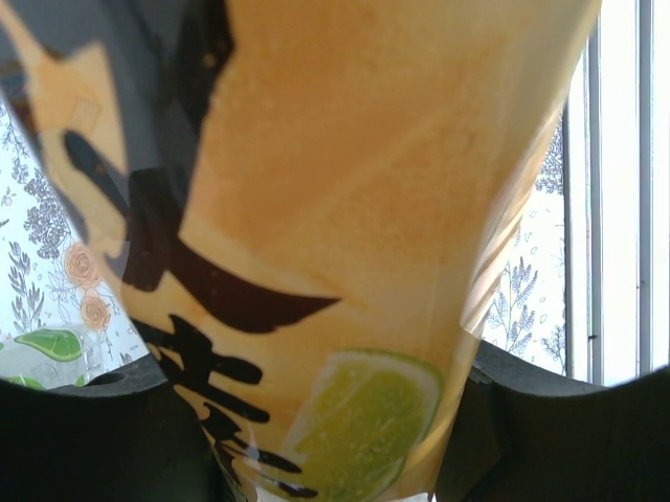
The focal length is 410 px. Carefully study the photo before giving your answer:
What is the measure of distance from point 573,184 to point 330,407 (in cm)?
26.9

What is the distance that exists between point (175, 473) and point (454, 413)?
5.5cm

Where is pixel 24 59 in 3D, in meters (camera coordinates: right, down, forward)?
(-0.035, -0.022, 0.047)

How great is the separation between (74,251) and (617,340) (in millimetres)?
426

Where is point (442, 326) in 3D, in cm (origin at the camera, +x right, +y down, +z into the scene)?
(1.7, 1.1, 6.2)

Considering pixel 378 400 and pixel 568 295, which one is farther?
pixel 568 295

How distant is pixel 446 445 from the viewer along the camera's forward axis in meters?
0.09

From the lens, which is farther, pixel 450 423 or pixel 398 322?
pixel 450 423

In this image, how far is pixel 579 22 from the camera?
0.04 m

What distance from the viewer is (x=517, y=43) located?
43 millimetres

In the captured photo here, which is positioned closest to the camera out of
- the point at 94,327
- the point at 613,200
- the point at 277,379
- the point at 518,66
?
the point at 518,66

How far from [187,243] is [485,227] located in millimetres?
39

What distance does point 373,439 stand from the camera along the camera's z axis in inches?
2.92

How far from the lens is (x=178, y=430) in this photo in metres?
0.08

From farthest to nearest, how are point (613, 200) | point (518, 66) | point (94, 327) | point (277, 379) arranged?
point (94, 327) > point (613, 200) > point (277, 379) > point (518, 66)

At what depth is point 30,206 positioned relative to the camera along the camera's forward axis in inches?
13.92

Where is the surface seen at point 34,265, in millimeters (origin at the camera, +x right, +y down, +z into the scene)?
(-263, 12, 359)

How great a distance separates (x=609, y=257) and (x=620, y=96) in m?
0.10

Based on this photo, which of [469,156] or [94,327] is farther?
[94,327]

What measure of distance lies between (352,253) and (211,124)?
2.3cm

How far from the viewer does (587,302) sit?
0.28 meters

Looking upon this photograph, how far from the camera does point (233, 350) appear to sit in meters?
0.06

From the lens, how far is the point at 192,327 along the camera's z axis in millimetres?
62
